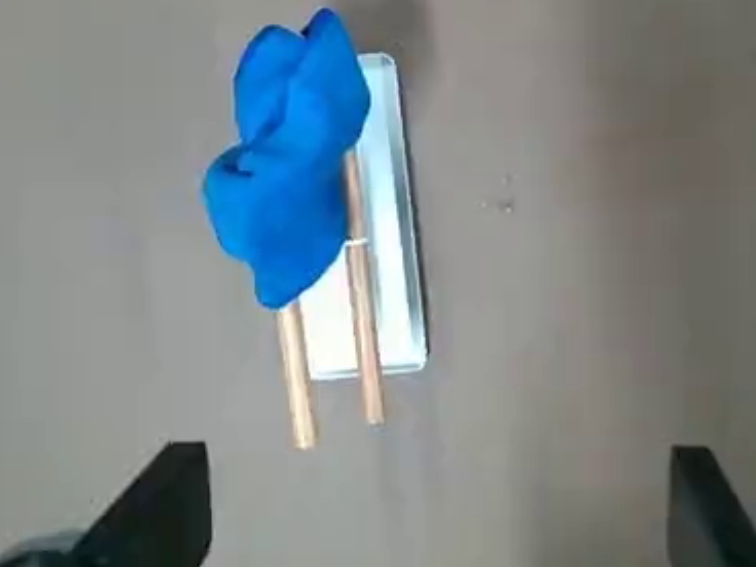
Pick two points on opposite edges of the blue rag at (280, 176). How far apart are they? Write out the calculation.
Actual size ≈ 16.1 cm
Opposite edges: (258, 300), (307, 27)
Apparent size = √((307 - 258)² + (300 - 27)²) = 277 px
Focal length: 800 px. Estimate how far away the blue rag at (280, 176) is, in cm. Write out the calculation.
Distance = focal length · actual size / apparent size = 800 · 16.1 / 277 = 46.5 cm
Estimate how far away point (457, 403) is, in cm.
62.0
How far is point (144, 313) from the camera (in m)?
0.62
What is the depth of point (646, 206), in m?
0.60
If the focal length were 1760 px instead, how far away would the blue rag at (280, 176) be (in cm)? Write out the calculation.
Distance = focal length · actual size / apparent size = 1760 · 16.1 / 277 = 102.3 cm
